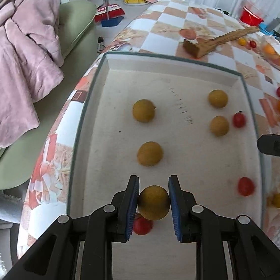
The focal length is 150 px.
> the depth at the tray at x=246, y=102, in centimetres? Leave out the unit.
17.4
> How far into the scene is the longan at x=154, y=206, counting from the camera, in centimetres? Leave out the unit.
10.4
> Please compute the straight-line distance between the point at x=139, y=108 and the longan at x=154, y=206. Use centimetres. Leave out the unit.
10.4
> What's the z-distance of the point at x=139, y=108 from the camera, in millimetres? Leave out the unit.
166
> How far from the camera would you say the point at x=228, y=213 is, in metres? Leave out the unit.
0.148
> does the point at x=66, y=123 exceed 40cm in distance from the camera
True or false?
false
